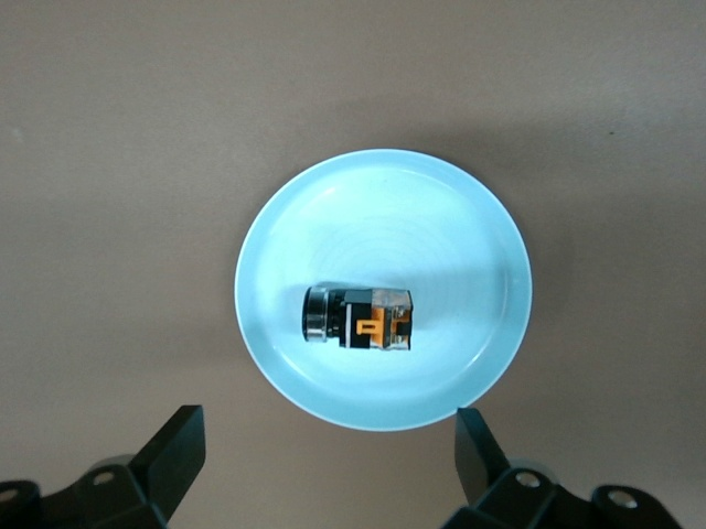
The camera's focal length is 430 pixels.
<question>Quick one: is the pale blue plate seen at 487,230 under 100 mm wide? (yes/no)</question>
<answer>no</answer>
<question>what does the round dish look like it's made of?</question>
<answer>it looks like it's made of smooth plastic.</answer>
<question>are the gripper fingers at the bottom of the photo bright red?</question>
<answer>no, the gripper fingers are black.</answer>
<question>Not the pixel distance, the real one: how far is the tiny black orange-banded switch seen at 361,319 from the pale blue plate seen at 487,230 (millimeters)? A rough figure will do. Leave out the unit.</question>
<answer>95</answer>
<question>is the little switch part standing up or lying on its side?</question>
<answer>it's lying on its side.</answer>
